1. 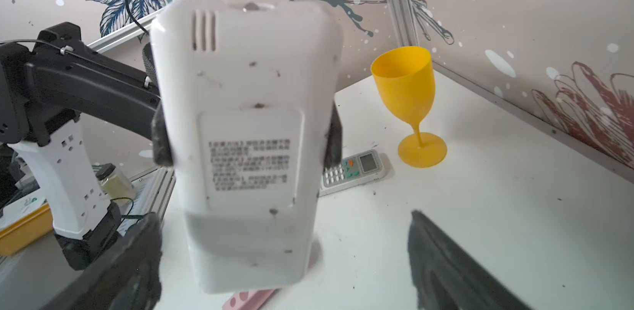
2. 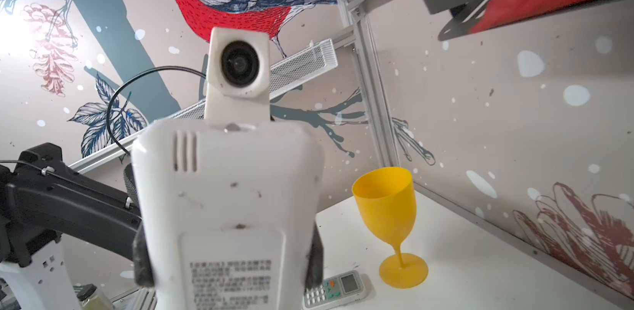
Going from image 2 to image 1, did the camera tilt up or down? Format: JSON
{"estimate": "down"}
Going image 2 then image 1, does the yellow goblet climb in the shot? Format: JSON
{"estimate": "yes"}
